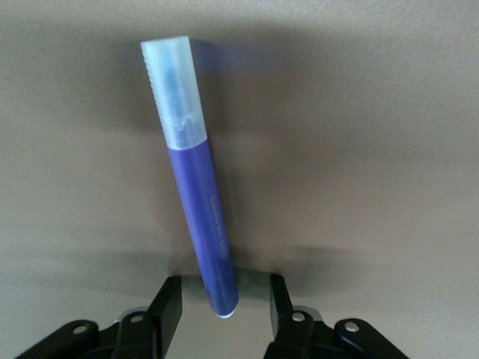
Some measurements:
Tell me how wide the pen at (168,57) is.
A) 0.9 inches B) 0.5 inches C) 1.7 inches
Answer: B
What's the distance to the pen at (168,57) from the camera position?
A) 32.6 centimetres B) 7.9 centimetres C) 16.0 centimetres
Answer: B
